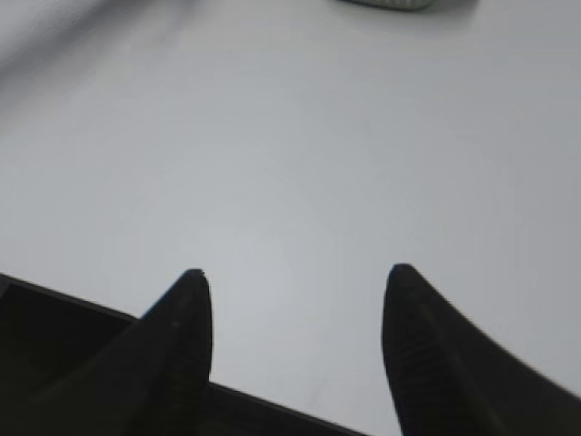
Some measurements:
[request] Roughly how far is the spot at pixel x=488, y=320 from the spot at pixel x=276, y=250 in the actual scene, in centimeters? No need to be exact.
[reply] 15 cm.
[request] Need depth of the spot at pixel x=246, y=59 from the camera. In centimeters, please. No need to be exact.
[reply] 49 cm.
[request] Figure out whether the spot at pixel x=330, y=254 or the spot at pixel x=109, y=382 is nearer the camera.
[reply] The spot at pixel x=109, y=382.
